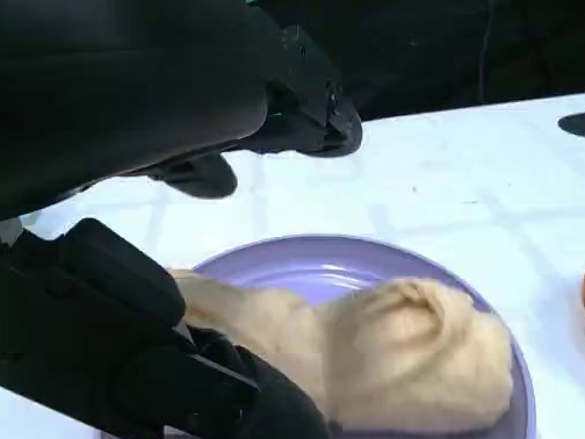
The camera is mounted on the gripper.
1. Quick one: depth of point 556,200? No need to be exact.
35 cm.
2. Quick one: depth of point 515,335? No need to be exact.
25 cm.
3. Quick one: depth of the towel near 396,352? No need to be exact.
18 cm.
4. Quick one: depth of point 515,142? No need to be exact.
44 cm.
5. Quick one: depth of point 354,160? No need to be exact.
44 cm.
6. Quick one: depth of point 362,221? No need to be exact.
36 cm.
